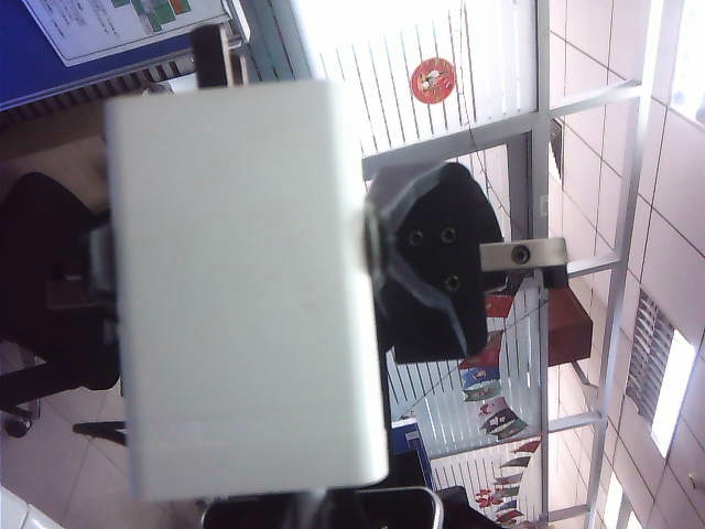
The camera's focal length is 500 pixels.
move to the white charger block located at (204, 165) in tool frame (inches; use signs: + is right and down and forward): (-0.6, -2.2, 0.3)
